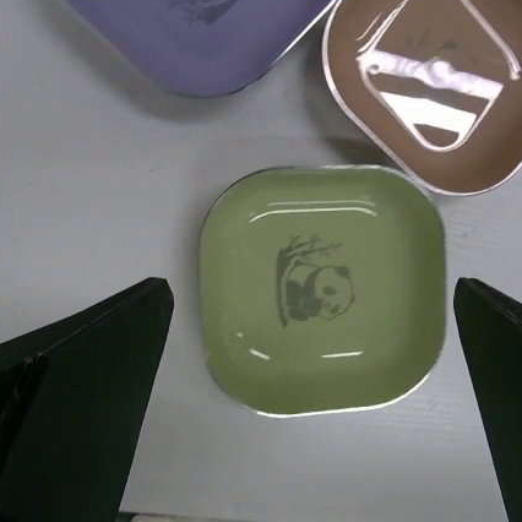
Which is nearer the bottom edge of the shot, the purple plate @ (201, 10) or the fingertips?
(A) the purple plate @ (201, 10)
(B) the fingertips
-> B
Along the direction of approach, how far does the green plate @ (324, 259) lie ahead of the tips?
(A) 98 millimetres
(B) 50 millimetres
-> A
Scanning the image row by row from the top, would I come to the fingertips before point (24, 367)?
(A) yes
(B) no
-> A
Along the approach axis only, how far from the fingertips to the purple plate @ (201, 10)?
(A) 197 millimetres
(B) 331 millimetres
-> A
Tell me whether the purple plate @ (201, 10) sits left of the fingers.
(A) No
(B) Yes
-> B
